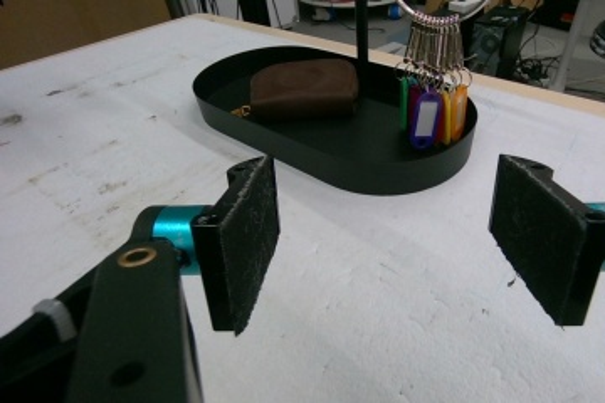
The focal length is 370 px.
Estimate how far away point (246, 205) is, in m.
0.087
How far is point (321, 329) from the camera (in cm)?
19.3
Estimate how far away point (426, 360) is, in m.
0.179
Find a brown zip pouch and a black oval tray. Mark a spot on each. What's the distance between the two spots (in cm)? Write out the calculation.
Brown zip pouch: pixel (301, 86), depth ≈ 35.2 cm
Black oval tray: pixel (377, 180), depth ≈ 26.2 cm
Gap in the image plane ≈ 11.7 cm
Depth gap = 35.2 − 26.2 = 9.0 cm
Total distance = √(gap in the image plane² + depth gap²) = √(11.7² + 9.0²) = 14.8 cm
